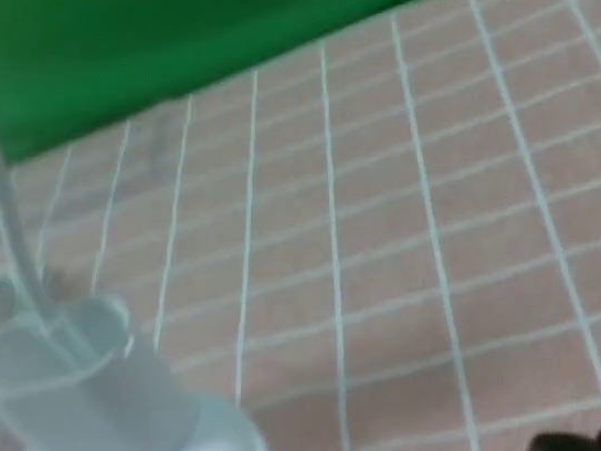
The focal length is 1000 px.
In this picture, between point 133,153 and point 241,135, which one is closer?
point 241,135

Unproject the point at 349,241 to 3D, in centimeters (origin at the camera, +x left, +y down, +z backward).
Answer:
(-2.4, 0.8, -48.7)

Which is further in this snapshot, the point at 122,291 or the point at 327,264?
the point at 122,291

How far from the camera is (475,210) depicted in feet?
1.53

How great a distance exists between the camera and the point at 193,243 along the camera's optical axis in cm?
54.2

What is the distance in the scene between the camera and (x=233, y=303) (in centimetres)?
48.6

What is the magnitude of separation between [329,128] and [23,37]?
0.746 feet

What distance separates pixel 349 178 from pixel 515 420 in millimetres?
195

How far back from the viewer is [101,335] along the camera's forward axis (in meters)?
0.37

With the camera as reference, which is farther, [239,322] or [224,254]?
[224,254]

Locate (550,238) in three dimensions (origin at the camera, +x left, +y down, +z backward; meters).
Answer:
(-0.105, 0.005, -0.434)

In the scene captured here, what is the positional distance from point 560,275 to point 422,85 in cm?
18.8

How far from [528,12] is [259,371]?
0.28 meters

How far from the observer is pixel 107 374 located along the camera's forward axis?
0.35 meters

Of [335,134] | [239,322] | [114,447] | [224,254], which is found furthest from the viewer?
[335,134]

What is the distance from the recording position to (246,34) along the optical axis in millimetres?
665

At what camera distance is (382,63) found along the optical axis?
0.61m

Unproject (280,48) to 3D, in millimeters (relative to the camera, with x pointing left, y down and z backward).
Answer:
(14, -118, -670)

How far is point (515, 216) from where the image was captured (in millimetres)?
453

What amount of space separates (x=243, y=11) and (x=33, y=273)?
0.33 m

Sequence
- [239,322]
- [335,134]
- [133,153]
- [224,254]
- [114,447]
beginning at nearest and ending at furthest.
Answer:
[114,447], [239,322], [224,254], [335,134], [133,153]

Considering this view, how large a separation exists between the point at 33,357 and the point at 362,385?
0.13 metres

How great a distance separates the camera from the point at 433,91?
561mm
